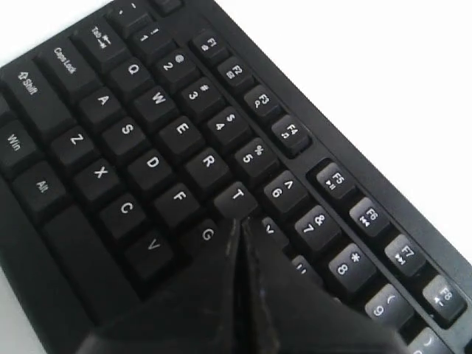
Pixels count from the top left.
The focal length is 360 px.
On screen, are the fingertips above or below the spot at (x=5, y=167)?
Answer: Below.
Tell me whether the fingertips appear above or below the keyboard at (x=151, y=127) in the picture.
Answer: Below.
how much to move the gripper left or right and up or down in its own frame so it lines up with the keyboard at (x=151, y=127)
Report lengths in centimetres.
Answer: Left 3.8 centimetres, then up 3.3 centimetres.
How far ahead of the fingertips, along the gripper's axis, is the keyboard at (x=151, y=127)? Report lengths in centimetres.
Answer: 5.4 centimetres.
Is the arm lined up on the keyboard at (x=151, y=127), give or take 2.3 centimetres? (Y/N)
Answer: N.
